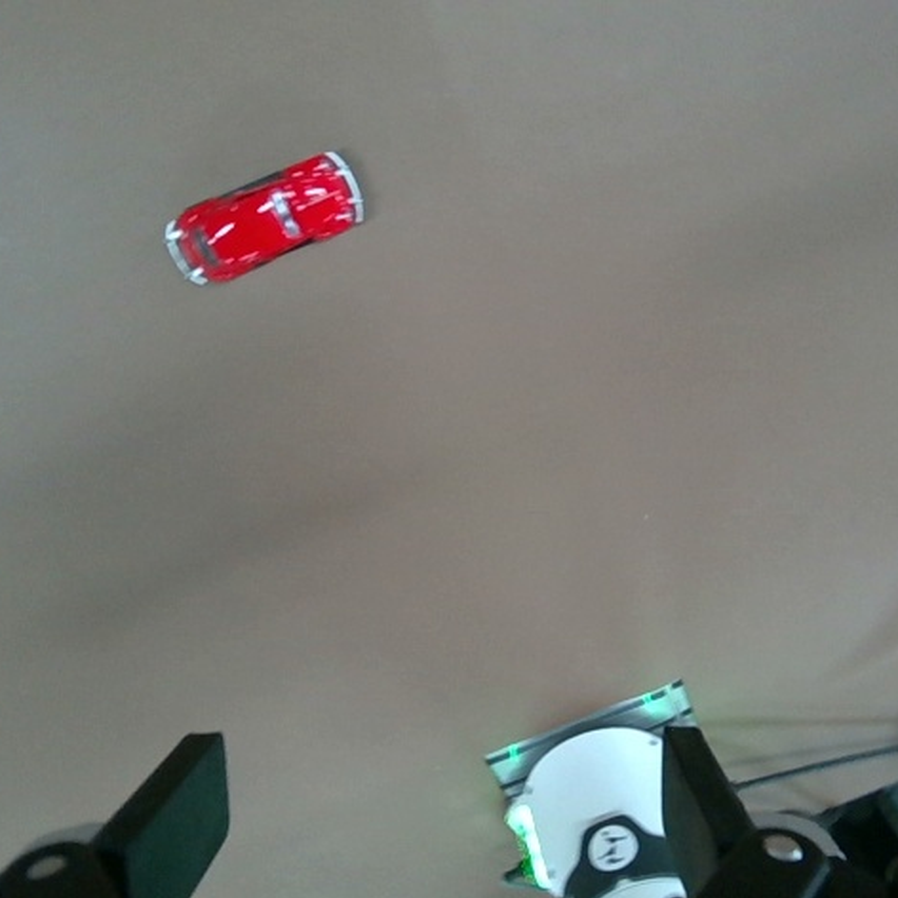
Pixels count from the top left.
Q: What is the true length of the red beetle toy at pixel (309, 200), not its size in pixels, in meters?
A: 0.122m
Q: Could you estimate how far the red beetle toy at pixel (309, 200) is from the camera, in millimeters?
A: 433mm
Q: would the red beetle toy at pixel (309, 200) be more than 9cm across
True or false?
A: false
